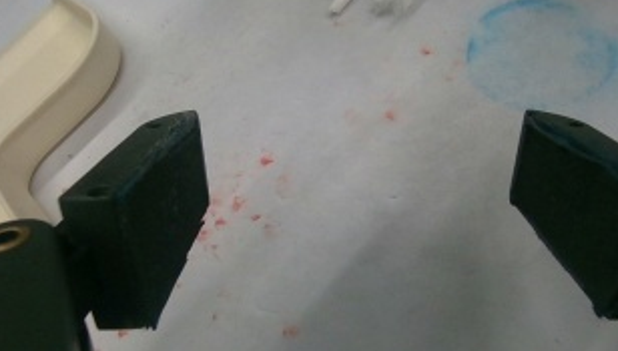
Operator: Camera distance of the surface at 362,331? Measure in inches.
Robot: 4.6
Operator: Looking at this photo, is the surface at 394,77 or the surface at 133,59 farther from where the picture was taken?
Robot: surface at 133,59
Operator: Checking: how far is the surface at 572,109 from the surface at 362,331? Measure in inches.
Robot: 3.5
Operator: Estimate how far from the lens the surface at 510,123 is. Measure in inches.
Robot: 5.1
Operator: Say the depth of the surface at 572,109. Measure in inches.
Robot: 4.9
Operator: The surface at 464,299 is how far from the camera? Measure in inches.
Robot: 4.4
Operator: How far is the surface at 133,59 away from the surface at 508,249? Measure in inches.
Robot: 7.2
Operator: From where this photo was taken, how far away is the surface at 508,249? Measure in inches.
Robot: 4.4
